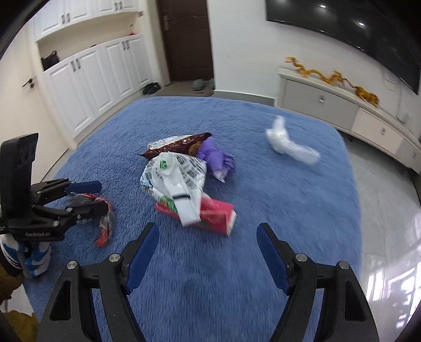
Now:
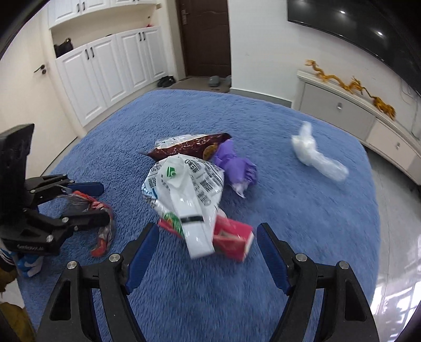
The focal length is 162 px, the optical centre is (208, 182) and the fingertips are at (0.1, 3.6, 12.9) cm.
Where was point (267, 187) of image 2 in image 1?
[246, 174]
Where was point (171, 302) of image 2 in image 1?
[170, 277]
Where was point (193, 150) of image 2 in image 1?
[180, 148]
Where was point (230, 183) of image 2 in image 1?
[211, 171]
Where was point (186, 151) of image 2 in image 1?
[175, 150]
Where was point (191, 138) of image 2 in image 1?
[178, 139]
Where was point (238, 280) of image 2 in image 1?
[226, 252]
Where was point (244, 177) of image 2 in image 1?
[223, 166]
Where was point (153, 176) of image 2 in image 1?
[148, 171]
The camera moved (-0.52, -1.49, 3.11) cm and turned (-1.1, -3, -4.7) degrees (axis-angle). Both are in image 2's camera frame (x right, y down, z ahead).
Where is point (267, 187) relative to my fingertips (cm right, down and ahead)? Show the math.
Same point in image 1: (246, 174)
Lens distortion: small
Without the rotation = (246, 174) rotated by (1.1, 3, 4.7) degrees = (256, 174)
Shift in y = 174 − 187 = -13 px
Pixels from centre = 174 − 182 = -8 px
Depth = (focal length × move down − pixels from centre × move ahead) / shift = (162 × (-1.49) − (-8) × 3.11) / (-13) = (-241.38 − (-24.88)) / (-13) = -216.5 / (-13) = 16.7 cm
Right of the camera ≈ 6.4 cm
Down from the camera ≈ 0.5 cm
Offset = (right, down, depth) − fingertips = (6.4, 0.5, 16.7) − (0.1, 3.6, 12.9) = (6.3, -3.1, 3.8) cm
Between the fingers? no
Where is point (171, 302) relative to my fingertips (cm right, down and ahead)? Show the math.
Same point in image 1: (170, 277)
Lens distortion: too large to triangulate
Depth by eye ≈ 10.5 cm
Right of the camera ≈ -3.0 cm
Down from the camera ≈ 9.9 cm
Offset = (right, down, depth) − fingertips = (-3.0, 9.9, 10.5) − (0.1, 3.6, 12.9) = (-3.1, 6.3, -2.4) cm
Between the fingers? no
